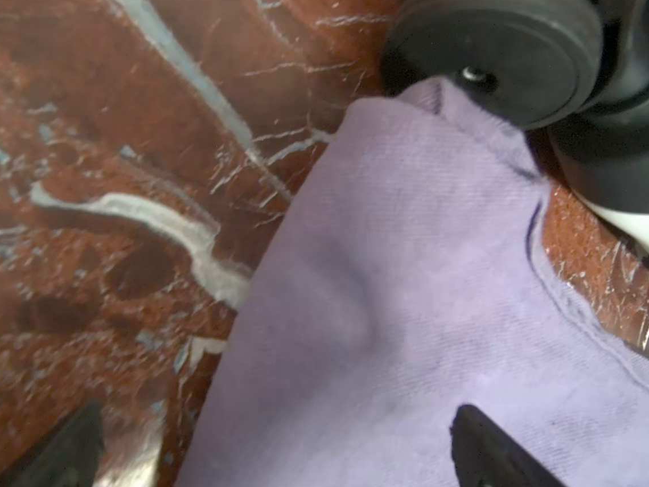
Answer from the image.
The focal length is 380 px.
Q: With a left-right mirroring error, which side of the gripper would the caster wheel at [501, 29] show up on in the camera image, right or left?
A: left
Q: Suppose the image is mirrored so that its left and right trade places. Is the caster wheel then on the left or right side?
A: left
